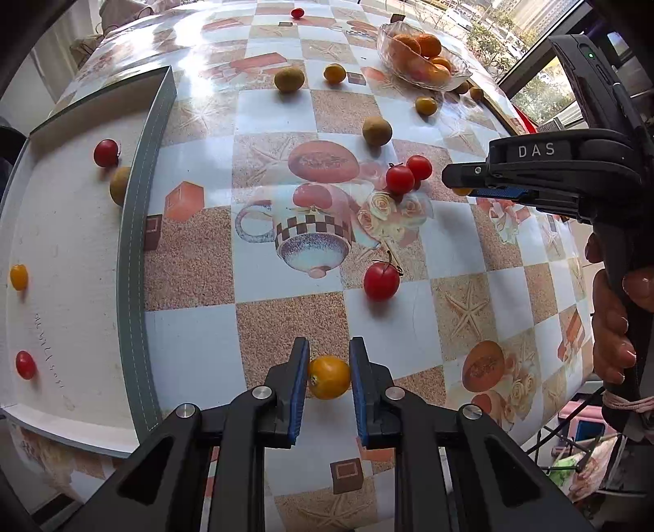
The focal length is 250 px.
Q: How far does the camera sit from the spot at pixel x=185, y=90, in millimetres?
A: about 161 mm
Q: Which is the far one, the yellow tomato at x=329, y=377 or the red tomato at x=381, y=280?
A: the red tomato
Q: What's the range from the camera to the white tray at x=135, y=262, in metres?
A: about 0.116 m
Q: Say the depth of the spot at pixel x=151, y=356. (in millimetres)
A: about 121 mm
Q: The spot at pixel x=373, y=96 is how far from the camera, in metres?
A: about 0.203 m
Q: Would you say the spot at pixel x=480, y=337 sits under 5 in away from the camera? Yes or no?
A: no
